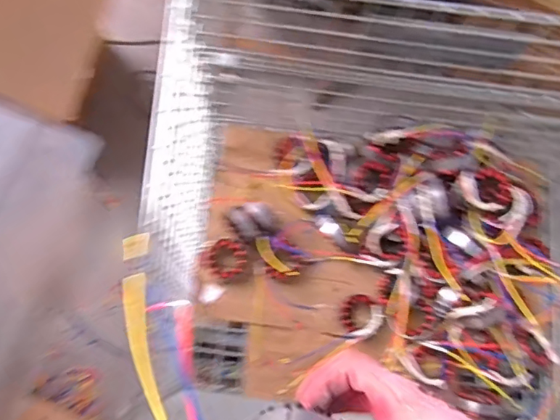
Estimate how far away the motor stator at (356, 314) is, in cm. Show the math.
Endpoints: (338, 317), (385, 317)
Actual span ≈ 9.6 cm
Span in the image = 385 - 338 = 47 px
Focal length ≈ 520 px
Depth = focal length * actual span / span in the image = 520 * 9.6 / 47 = 106.2 cm
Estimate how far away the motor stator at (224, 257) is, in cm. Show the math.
Endpoints: (200, 260), (248, 260)
Actual span ≈ 10.1 cm
Span in the image = 248 - 200 = 48 px
Depth = focal length * actual span / span in the image = 520 * 10.1 / 48 = 109.4 cm
